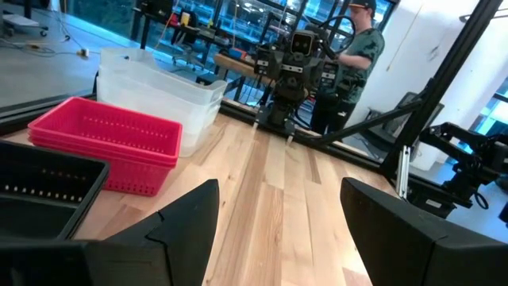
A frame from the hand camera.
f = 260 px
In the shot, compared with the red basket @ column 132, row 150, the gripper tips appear lower.
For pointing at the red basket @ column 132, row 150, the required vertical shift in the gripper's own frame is down.
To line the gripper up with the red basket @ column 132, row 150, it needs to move 15.1 centimetres to the left.
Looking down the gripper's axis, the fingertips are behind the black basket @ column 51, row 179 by 13.1 centimetres.
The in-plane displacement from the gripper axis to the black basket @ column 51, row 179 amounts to 21.6 centimetres to the left and 6.4 centimetres down.
